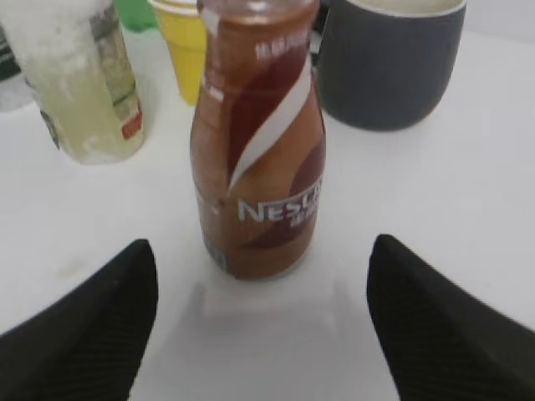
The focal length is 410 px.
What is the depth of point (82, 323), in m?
0.078
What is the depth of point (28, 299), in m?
0.191
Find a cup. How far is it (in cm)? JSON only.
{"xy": [389, 50], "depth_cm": 23.2}
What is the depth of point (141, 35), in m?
0.363
